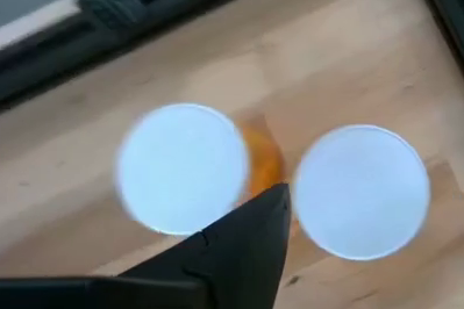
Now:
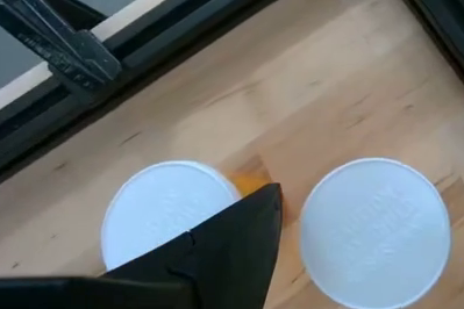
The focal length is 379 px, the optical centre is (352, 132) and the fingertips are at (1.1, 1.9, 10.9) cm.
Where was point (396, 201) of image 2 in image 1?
[385, 168]
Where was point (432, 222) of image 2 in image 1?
[413, 192]
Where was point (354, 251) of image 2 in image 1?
[340, 204]
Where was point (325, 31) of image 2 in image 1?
[340, 5]
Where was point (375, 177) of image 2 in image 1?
[369, 144]
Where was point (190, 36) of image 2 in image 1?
out of view
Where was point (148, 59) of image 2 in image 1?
[172, 8]
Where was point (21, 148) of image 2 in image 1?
[42, 75]
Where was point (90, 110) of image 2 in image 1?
[108, 50]
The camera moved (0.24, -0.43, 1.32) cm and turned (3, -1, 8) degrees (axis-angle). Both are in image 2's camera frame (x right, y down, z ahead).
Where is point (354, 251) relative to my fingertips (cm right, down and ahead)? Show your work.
In image 1: (340, 204)
Lens distortion: small
With the camera's turn undone = (340, 204) rotated by (-3, 1, -8) degrees = (358, 225)
Parallax in y = 225 - 251 = -26 px
Pixels from centre = 225 - 132 = 93 px
Depth = (focal length * move down - pixels from centre * move ahead) / parallax = (379 * (-0.43) - 93 * 1.32) / (-26) = (-162.97 - 122.76) / (-26) = -285.73 / (-26) = 11.0 cm
Right of the camera = (x - centre x) * depth / focal length = (354 - 352) * 11.0 / 379 = 0.1 cm
Down from the camera = (y - centre y) * depth / focal length = (251 - 132) * 11.0 / 379 = 3.5 cm
Offset = (right, down, depth) - fingertips = (0.1, 3.5, 11.0) - (1.1, 1.9, 10.9) = (-1.0, 1.6, 0.1) cm
If I closed now, would that point be between the fingertips? maybe
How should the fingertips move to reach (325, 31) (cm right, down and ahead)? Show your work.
In image 1: (340, 5)
Lens distortion: small
With the camera's turn undone = (340, 5) rotated by (-3, 1, -8) degrees = (331, 29)
Parallax in x = 331 - 325 = 6 px, too small to triangulate
Depth by eye ~ 18.7 cm
Right of the camera = (x - centre x) * depth / focal length = (325 - 352) * 18.7 / 379 = -1.3 cm
Down from the camera = (y - centre y) * depth / focal length = (31 - 132) * 18.7 / 379 = -5.0 cm
Offset = (right, down, depth) - fingertips = (-1.3, -5.0, 18.7) - (1.1, 1.9, 10.9) = (-2.4, -6.9, 7.8) cm
If I closed now, would that point be between the fingertips? no
